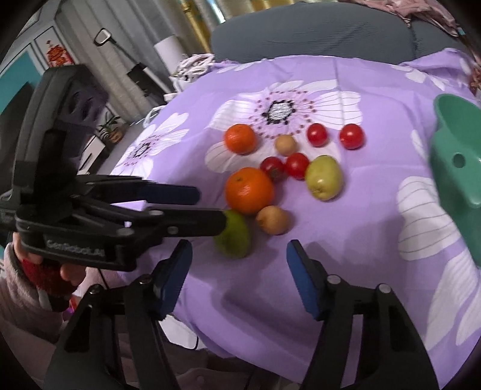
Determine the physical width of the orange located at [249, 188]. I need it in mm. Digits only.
42
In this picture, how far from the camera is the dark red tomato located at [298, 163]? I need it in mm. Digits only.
171
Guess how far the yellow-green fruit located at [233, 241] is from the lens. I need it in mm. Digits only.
140
